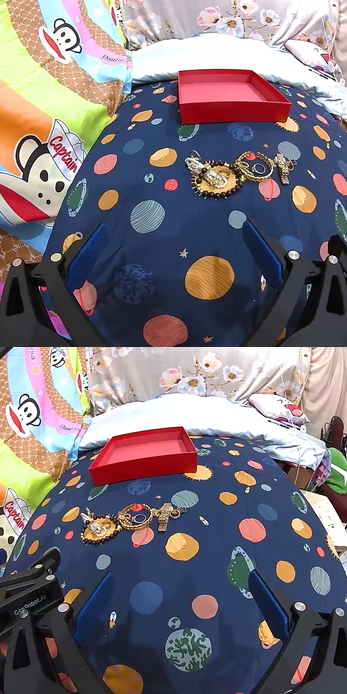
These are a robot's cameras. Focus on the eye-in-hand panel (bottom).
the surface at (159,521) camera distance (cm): 25.7
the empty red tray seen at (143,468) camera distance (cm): 33.9
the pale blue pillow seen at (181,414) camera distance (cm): 70.5
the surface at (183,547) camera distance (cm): 23.1
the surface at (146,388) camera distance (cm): 97.0
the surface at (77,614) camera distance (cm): 6.3
